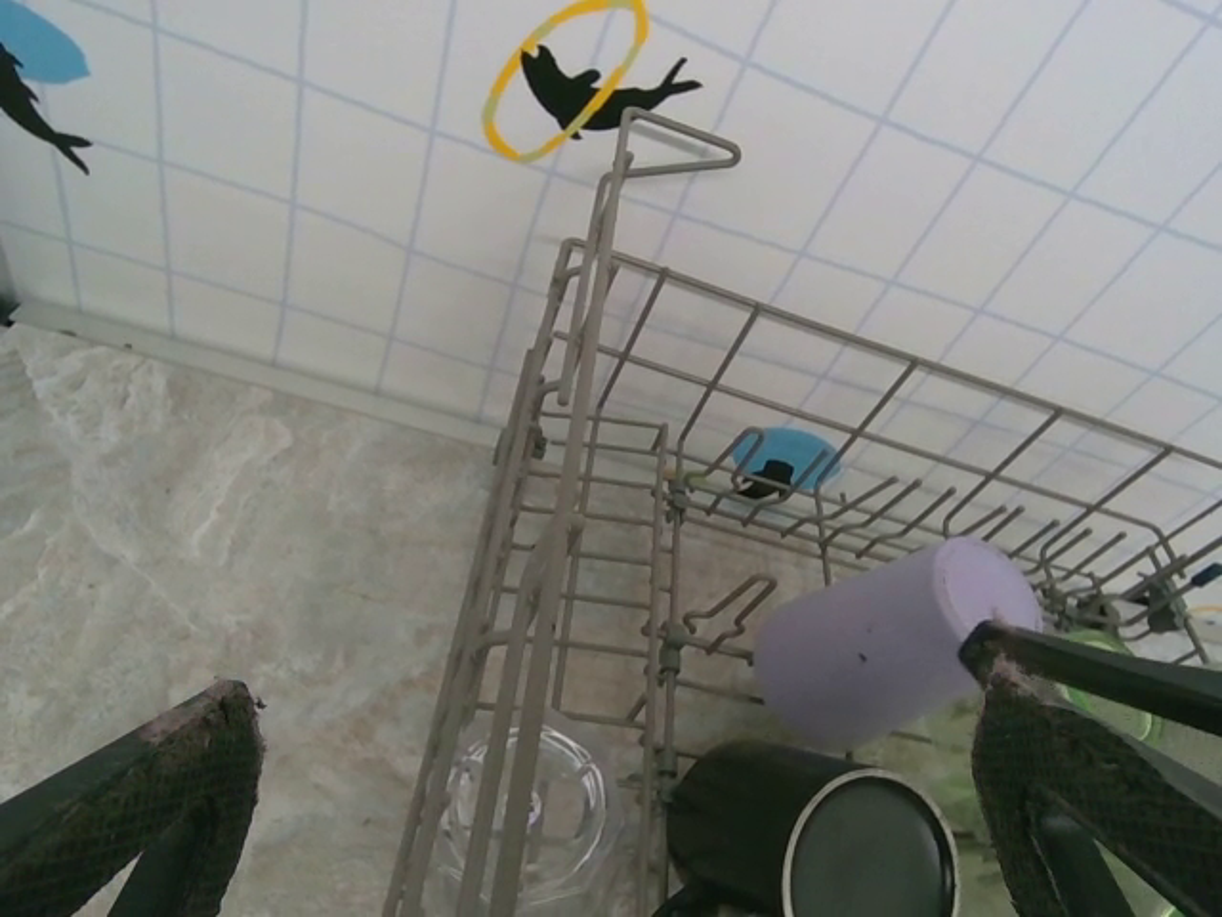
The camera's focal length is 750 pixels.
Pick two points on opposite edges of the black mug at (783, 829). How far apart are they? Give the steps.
Actual size ≈ 12.2 cm
Opposite edges: (667, 829), (949, 829)
Apparent size = 949 - 667 = 282 px
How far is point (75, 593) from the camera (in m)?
0.37
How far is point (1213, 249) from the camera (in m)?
0.44
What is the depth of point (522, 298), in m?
0.49
